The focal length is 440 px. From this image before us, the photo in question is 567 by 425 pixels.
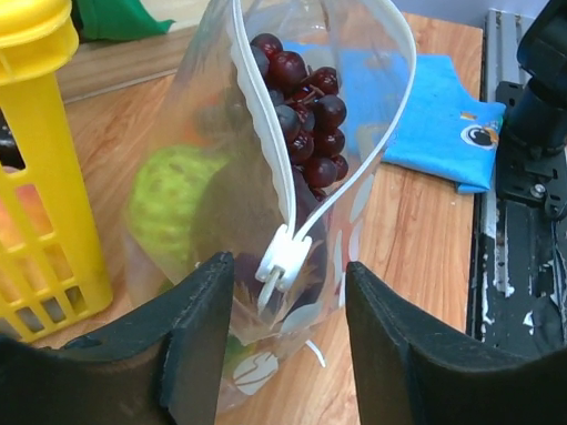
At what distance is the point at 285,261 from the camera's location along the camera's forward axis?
0.364 ft

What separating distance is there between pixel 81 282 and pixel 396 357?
24.4 centimetres

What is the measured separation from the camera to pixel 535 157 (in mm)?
441

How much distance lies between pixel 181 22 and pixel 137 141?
0.156m

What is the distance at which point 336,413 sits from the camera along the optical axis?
29.0 centimetres

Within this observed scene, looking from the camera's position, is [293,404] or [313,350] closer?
[293,404]

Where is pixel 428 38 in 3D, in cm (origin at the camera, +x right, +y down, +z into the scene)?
(20.8, -24.9, 61.2)

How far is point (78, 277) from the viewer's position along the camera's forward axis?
0.267m

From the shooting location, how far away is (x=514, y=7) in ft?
2.189

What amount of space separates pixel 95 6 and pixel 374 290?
1.292 feet

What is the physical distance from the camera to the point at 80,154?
425mm

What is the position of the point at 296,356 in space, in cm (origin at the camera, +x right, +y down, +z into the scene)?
(1.0, 10.4, 31.3)

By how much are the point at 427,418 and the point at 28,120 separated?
0.172 metres

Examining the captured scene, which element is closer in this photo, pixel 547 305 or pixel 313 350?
pixel 313 350

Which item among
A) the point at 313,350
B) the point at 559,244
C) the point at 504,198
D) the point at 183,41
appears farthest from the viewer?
the point at 183,41

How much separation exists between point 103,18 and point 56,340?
0.934 ft

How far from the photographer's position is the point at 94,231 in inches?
9.86

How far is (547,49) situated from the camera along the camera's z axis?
1.227ft

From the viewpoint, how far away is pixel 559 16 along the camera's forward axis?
0.361 meters

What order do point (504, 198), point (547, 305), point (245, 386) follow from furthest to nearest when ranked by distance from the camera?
1. point (504, 198)
2. point (547, 305)
3. point (245, 386)

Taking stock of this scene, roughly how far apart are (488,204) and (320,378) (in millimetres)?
243

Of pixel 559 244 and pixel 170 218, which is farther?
pixel 559 244

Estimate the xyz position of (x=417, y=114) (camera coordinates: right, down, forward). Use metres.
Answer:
(0.149, -0.109, 0.479)
